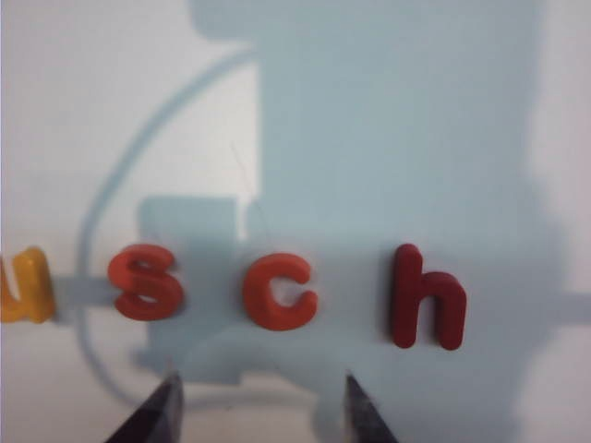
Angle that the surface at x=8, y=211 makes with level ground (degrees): 0 degrees
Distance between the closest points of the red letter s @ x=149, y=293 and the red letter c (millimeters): 19mm
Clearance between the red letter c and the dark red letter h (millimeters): 22mm
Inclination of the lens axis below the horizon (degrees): 73 degrees
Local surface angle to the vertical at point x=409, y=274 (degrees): 81 degrees
